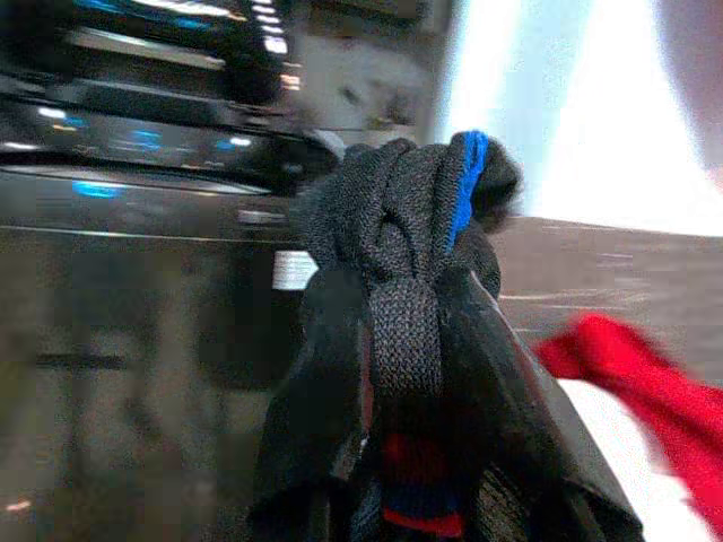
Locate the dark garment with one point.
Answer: x=395, y=215
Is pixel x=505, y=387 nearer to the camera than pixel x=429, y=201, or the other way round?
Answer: Pixel x=505, y=387
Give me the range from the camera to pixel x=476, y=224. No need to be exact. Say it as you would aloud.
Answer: Four inches
